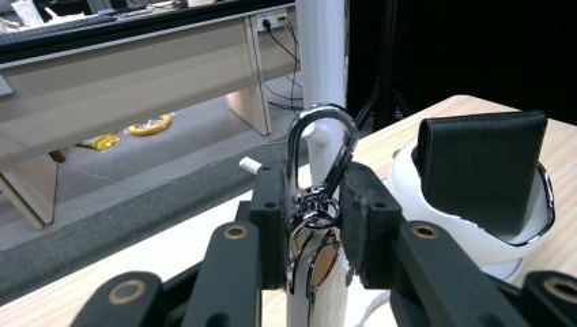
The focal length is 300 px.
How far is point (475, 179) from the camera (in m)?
0.248
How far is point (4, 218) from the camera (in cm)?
137.3
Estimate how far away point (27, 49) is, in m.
0.676
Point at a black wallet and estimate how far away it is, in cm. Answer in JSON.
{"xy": [475, 153], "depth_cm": 24.0}
